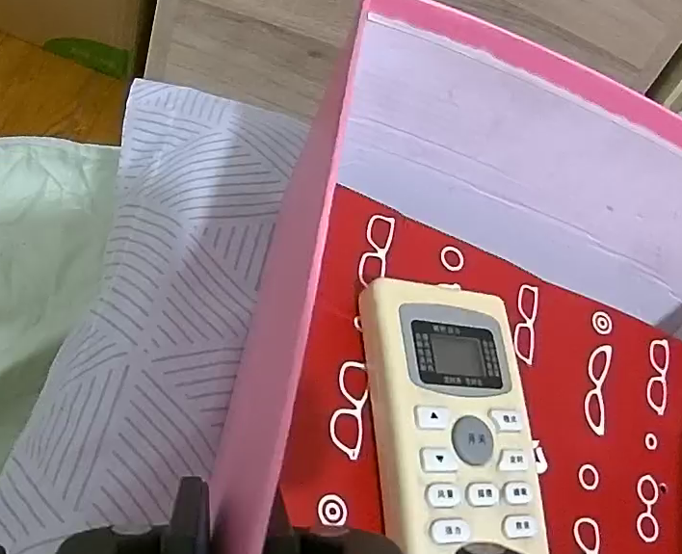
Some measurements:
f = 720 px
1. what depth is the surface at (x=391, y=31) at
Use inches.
9.2 inches.
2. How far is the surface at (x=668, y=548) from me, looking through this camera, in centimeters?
25.3 centimeters.
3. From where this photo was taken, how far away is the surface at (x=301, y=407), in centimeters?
21.4 centimeters.
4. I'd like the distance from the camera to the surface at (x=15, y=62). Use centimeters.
76.9 centimeters.
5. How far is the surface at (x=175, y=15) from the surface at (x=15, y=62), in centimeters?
26.8 centimeters.
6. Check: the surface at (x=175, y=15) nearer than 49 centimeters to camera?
No.
